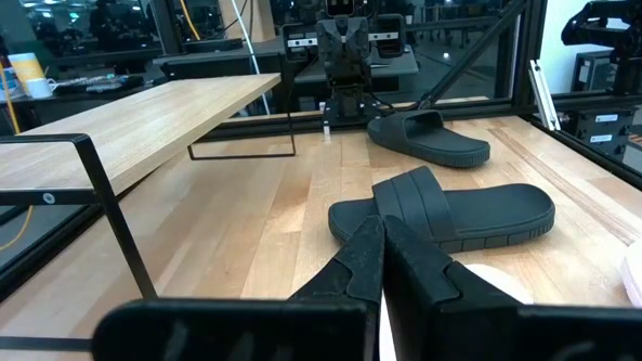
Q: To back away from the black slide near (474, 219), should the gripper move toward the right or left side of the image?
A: Left.
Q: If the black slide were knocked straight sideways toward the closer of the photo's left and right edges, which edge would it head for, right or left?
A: Right.
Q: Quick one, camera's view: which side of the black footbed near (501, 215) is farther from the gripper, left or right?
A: Right.
